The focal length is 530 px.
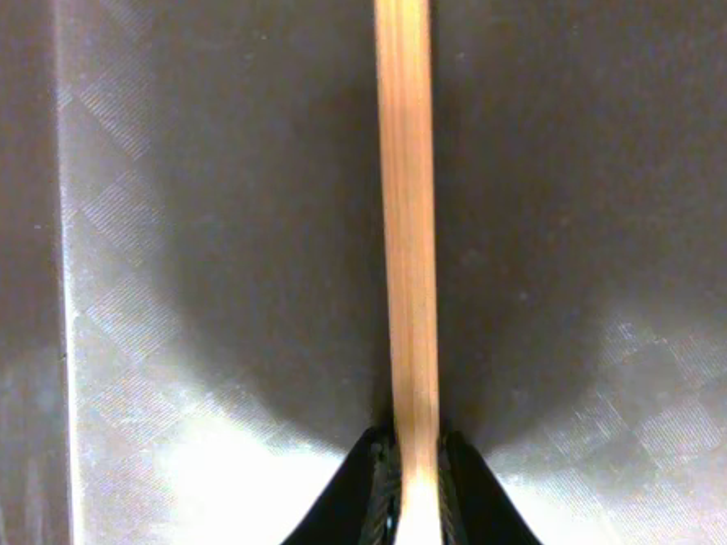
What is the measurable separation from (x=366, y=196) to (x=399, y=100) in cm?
1.5

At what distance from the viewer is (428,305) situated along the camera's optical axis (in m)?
0.085

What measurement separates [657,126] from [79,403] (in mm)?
106

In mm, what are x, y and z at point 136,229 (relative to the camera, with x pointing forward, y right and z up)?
(87, -35, 7)

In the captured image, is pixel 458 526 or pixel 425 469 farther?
pixel 425 469

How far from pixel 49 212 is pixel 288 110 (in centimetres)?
4.1

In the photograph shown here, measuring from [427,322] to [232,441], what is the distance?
0.139 ft

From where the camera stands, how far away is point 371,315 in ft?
0.283

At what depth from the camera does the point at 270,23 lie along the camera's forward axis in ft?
0.249

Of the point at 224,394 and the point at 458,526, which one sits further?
the point at 224,394

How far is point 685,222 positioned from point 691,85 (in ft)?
0.068

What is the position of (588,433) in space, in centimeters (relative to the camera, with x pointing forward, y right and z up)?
(9.2, 4.0, -2.9)

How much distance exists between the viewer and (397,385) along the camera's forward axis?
0.291 ft

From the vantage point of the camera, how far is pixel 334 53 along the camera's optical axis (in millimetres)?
76

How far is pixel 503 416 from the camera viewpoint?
0.092m

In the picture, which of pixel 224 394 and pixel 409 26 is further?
pixel 224 394

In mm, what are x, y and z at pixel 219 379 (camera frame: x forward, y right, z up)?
(94, -24, -18)

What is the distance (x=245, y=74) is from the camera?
0.078 m

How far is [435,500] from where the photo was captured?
9.5cm

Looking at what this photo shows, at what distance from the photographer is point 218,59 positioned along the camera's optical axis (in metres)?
0.078
